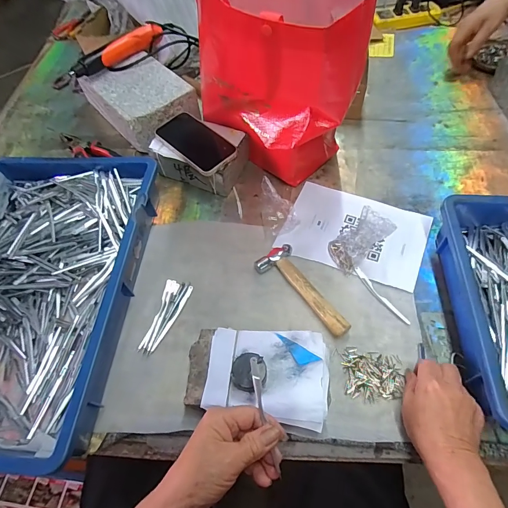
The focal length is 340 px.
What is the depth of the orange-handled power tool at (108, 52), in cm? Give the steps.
Opposite edges: (53, 82), (163, 30)
Actual size across the line of sight ≈ 24.1 cm
Size in pixels = √((163 − 53)² + (82 − 30)²) = 122 px
Distance from the camera = focal length × actual size ÷ size in pixels = 340 × 24.1 ÷ 122 = 67.2 cm
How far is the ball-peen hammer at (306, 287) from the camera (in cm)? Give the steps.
Opposite edges: (271, 249), (338, 337)
Actual size across the line of sight ≈ 15.7 cm
Size in pixels = √((338 − 271)² + (337 − 249)²) = 111 px
Distance from the camera = focal length × actual size ÷ size in pixels = 340 × 15.7 ÷ 111 = 48.1 cm
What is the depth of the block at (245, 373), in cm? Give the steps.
Opposite edges: (248, 352), (248, 392)
Actual size across the line of sight ≈ 4.5 cm
Size in pixels = 392 − 352 = 40 px
Distance from the camera = focal length × actual size ÷ size in pixels = 340 × 4.5 ÷ 40 = 38.2 cm
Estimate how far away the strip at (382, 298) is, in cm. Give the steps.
Opposite edges: (354, 269), (407, 325)
Actual size across the line of sight ≈ 11.0 cm
Size in pixels = √((407 − 354)² + (325 − 269)²) = 77 px
Distance from the camera = focal length × actual size ÷ size in pixels = 340 × 11.0 ÷ 77 = 48.6 cm
